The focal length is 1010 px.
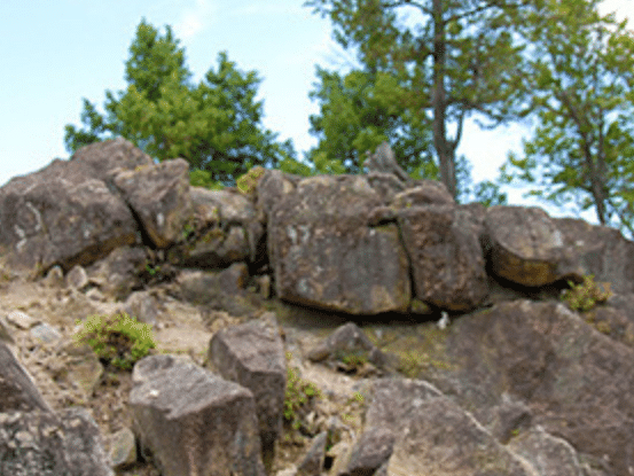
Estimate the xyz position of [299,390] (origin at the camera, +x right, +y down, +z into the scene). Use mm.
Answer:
(-141, 1351, 9071)

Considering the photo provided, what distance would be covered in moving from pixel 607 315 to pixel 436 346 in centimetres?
202

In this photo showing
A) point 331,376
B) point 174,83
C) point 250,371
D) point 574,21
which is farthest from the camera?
point 174,83

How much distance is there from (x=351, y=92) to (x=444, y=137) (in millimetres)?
7759

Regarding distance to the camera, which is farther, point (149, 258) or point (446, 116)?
point (446, 116)

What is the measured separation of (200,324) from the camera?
1071cm

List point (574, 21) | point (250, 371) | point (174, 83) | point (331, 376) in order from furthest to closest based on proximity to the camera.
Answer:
point (174, 83), point (574, 21), point (331, 376), point (250, 371)

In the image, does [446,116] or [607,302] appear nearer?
[607,302]

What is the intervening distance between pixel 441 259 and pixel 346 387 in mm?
2050

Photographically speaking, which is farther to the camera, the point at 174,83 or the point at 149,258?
the point at 174,83

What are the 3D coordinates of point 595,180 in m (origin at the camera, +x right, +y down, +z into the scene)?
(7.34, -1.51, 26.02)

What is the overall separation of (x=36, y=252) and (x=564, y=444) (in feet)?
19.5

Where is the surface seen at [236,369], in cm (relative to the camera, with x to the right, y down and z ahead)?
(-64, 107, 834)

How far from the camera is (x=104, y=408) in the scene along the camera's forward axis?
8.49 metres

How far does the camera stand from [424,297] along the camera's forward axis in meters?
11.1

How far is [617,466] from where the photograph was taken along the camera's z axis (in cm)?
986

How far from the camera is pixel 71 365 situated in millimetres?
8824

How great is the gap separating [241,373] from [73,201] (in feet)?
13.0

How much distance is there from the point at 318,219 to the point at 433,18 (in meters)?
14.5

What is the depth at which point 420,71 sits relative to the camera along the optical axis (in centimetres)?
2542

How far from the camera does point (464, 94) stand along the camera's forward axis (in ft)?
81.4

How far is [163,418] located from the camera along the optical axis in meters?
7.55

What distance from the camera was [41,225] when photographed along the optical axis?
37.0 feet
